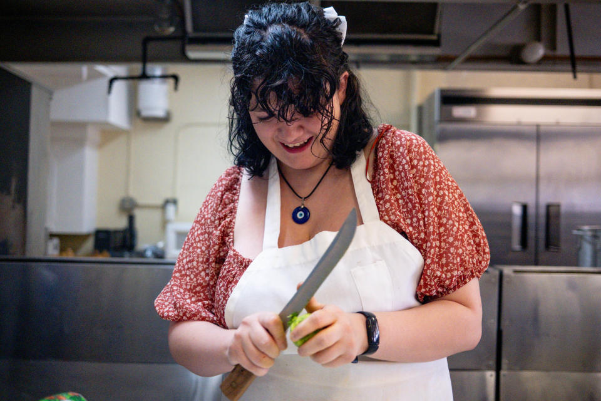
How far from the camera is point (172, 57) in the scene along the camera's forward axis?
2633mm

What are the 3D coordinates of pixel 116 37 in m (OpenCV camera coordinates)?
(-0.97, -0.86, 2.62)

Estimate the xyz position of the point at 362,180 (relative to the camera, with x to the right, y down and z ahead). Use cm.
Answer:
(11, -4, 90)

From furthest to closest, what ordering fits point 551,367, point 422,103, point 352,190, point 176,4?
point 422,103 > point 176,4 > point 551,367 > point 352,190

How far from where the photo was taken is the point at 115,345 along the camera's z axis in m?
1.49

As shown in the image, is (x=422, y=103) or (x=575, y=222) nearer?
(x=575, y=222)

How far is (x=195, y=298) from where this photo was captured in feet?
2.96

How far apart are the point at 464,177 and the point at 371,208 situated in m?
2.82

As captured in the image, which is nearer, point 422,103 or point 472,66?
point 472,66

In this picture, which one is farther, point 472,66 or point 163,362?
point 472,66

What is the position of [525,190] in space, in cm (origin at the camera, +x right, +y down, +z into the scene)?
(158, -7, 350)

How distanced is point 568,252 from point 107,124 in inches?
146

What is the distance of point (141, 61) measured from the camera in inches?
103

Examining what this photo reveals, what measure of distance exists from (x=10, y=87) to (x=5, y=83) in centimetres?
3

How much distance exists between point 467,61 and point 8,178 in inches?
93.7

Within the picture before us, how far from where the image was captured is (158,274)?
4.88ft

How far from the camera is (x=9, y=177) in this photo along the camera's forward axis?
2.16 meters

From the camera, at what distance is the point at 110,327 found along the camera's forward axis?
150 cm

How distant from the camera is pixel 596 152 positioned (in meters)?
3.52

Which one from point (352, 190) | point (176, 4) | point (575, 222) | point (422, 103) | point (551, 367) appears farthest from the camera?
point (422, 103)

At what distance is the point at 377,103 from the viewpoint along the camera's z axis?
381cm

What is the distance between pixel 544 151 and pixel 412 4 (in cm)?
185

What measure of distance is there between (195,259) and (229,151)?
23 centimetres
